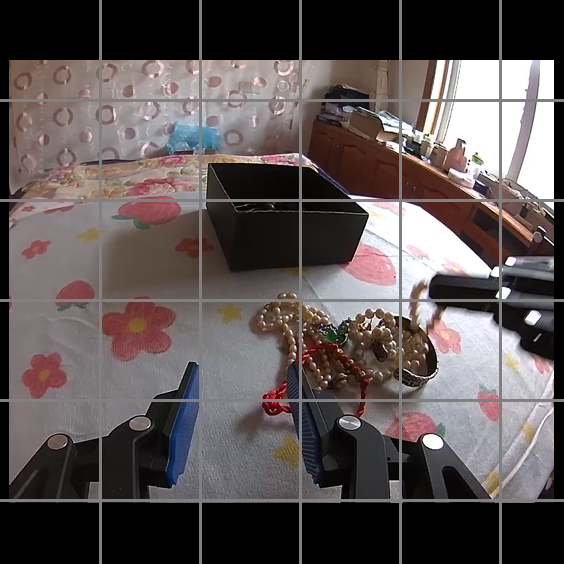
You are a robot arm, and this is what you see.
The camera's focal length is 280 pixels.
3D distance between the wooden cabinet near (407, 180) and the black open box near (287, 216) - 152 cm
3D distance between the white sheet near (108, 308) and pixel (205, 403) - 10 cm
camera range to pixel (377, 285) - 26 cm
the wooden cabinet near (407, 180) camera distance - 144 cm
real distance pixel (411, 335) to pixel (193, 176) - 117 cm
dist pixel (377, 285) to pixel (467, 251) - 27 cm
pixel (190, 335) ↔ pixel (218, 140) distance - 207 cm
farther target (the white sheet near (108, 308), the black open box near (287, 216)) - the black open box
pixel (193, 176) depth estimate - 113 cm
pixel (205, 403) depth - 14 cm
